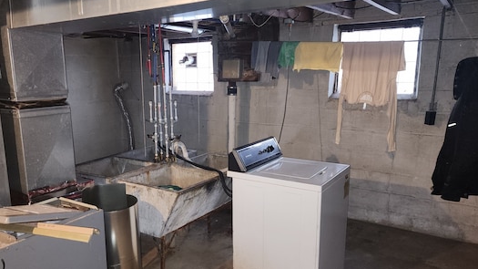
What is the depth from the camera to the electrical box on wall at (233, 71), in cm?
422.7
